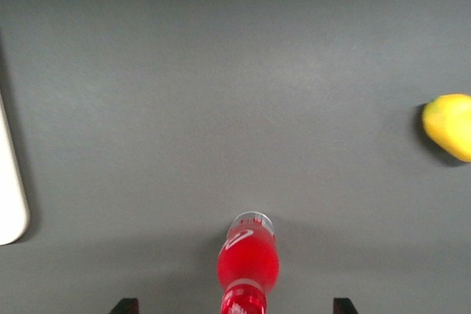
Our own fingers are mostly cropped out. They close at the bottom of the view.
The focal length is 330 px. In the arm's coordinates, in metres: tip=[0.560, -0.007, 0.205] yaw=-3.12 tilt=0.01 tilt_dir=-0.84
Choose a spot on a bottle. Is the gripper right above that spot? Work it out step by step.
Bottle: at (247, 264)
Where the gripper would land: (241, 251)
Gap right in the picture ≈ 0.005 m
Gap up in the picture ≈ -0.006 m
Picture right, in the arm's axes = (cos(yaw), sin(yaw)) = (cos(-3.12), sin(-3.12)) = (-1.000, -0.022)
Picture up, in the arm's axes = (-sin(yaw), cos(yaw)) = (0.022, -1.000)
Move = gap right × picture right + gap up × picture up = 0.005 × (-1.000, -0.022) + (-0.006) × (0.022, -1.000) = (-0.005, 0.006) m
New position = tip + move = (0.560, -0.007) + (-0.005, 0.006) = (0.555, -0.001) m
Length of the move = √((-0.005)² + 0.006²) = 0.008 m
Lined up (within 0.02 m)? 0.008 < 0.02, so yes
